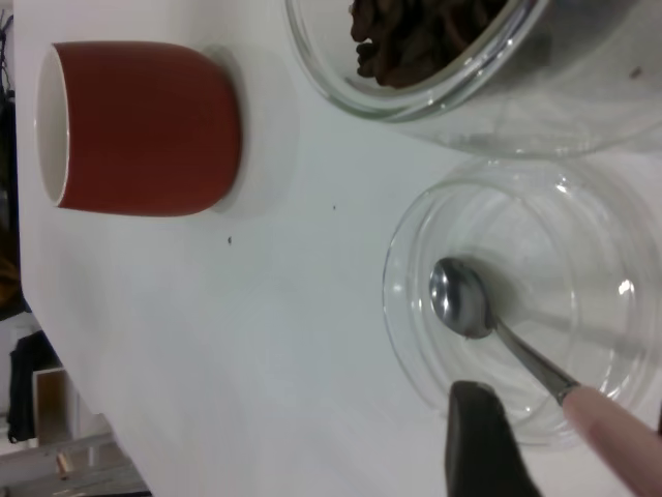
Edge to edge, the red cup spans one hundred ten millimetres.
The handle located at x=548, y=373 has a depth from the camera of one hundred eighty-seven millimetres.
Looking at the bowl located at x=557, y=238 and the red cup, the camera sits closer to the bowl.
